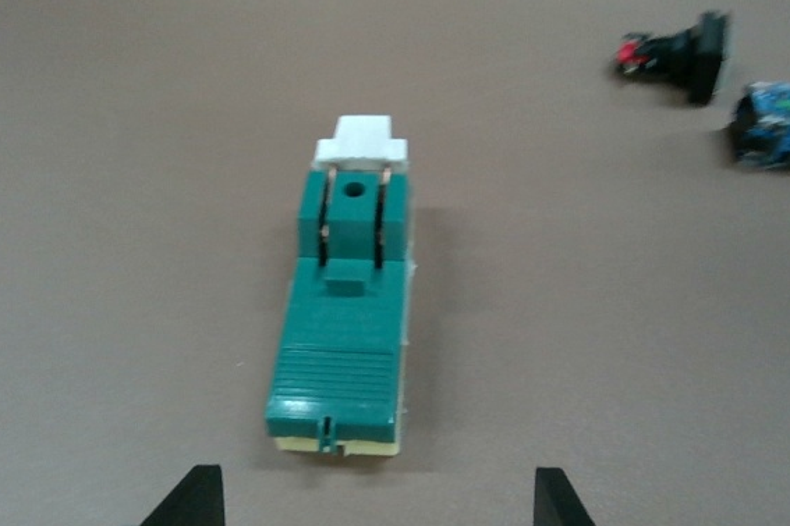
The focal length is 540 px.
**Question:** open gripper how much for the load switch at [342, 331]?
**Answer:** 0.045 metres

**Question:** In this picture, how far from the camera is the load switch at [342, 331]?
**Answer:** 0.194 metres

